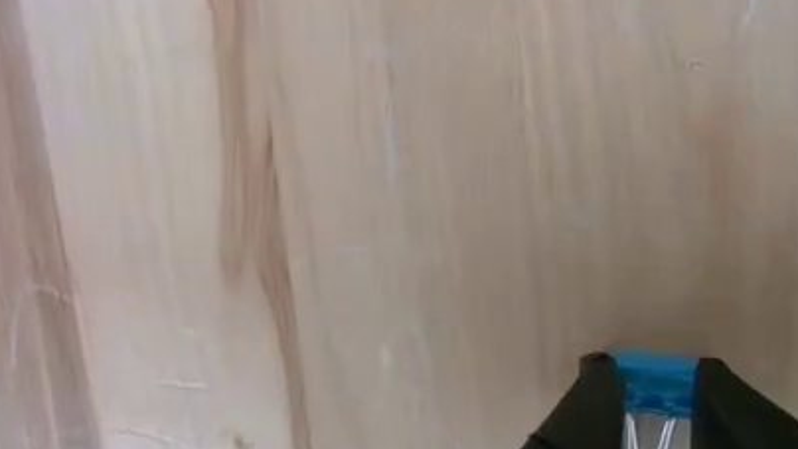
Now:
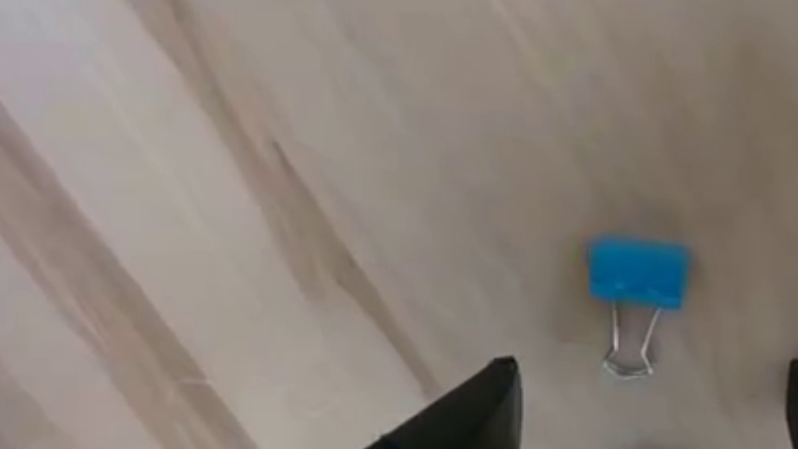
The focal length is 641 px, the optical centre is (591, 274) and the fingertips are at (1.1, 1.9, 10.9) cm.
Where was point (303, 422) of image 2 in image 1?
[155, 385]
